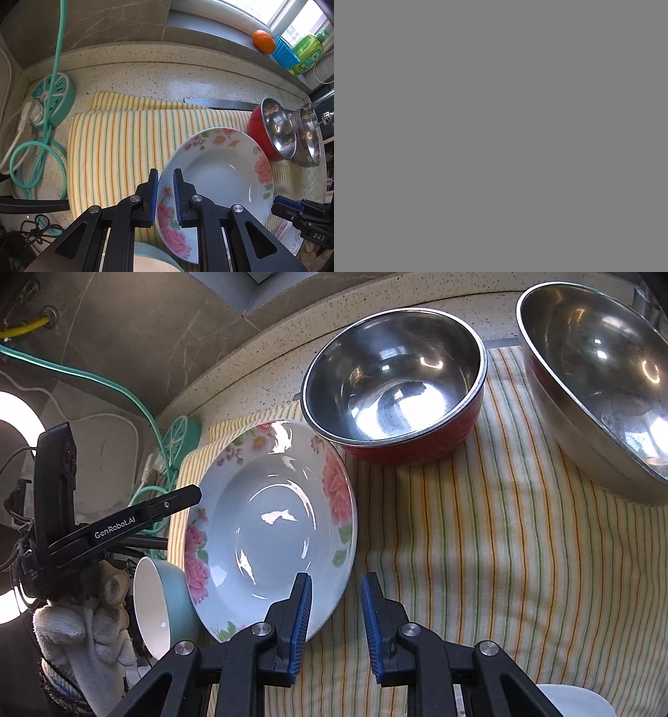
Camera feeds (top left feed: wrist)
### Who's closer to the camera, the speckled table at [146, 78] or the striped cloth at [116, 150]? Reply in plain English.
The striped cloth is nearer.

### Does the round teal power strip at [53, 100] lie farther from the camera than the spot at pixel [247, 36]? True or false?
False.

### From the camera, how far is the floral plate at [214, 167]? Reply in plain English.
I'd estimate 16.3 cm.

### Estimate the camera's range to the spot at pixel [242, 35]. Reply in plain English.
I'd estimate 24.8 cm.

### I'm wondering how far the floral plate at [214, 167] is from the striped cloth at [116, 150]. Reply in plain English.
Just about 12.6 cm.

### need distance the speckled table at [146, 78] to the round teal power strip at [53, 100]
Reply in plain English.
About 17.7 cm, straight-line.

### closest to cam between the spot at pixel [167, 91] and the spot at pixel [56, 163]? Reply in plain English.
That would be the spot at pixel [56, 163].

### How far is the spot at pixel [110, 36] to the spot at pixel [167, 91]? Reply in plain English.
Looks like 15.8 cm.

